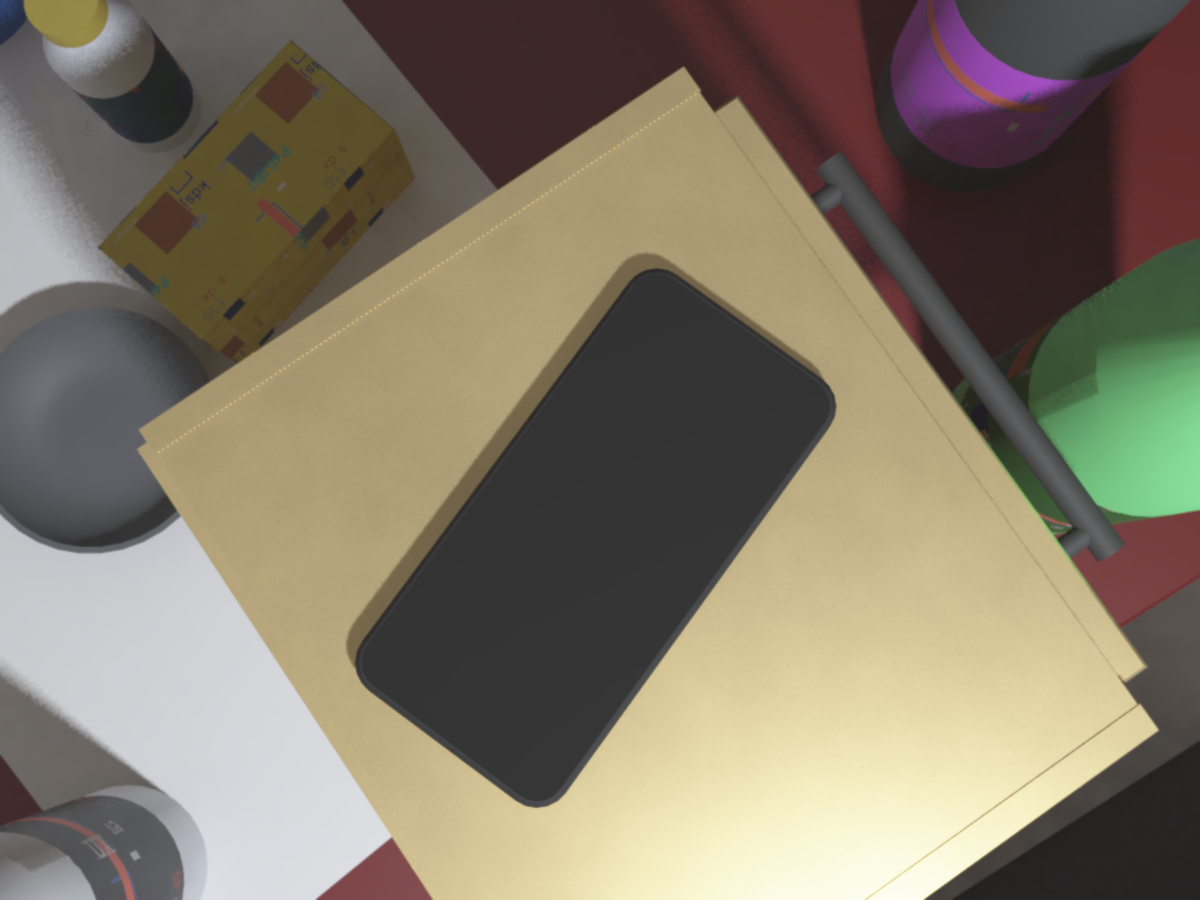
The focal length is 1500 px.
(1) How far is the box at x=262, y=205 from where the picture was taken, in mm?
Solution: 656
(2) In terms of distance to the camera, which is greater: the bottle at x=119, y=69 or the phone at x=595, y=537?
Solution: bottle
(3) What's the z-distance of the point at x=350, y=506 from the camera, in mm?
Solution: 428
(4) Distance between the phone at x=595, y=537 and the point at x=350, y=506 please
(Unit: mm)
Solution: 71
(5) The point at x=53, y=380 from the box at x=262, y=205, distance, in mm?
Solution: 148
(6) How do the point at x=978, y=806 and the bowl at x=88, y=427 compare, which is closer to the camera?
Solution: point at x=978, y=806
